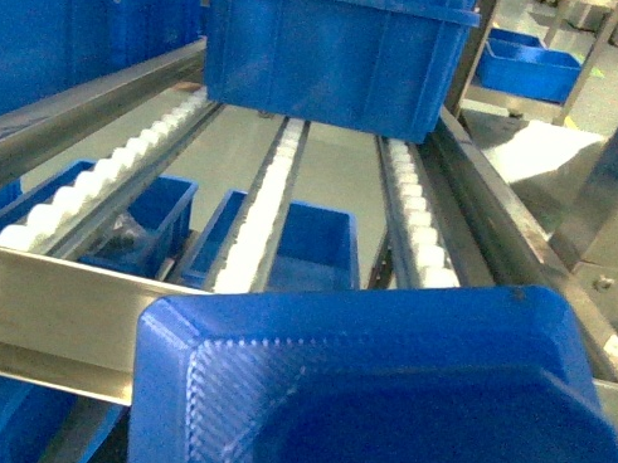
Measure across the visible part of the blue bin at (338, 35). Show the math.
Actual size ~ 31.8 cm
Edges: (209, 29), (464, 42)
Apparent size = sqrt((464 - 209)**2 + (42 - 29)**2) = 255 px
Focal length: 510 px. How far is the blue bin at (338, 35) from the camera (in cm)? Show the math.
Distance = focal length * actual size / apparent size = 510 * 31.8 / 255 = 63.6 cm
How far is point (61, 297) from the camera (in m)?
0.280
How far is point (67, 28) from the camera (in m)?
0.574
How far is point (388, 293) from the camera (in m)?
0.074
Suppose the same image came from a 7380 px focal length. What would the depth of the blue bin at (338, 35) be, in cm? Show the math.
Distance = focal length * actual size / apparent size = 7380 * 31.8 / 255 = 920.3 cm
